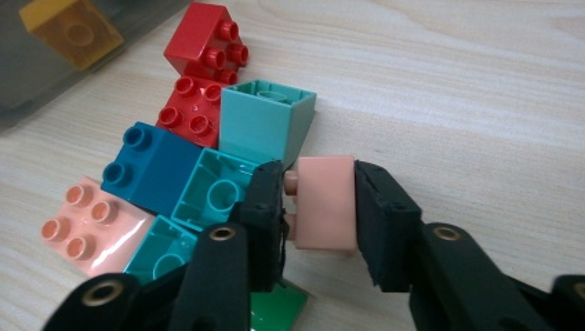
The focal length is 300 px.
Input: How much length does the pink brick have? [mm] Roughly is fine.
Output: Approximately 30 millimetres.
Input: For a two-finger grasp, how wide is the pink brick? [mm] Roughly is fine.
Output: Approximately 19 millimetres.
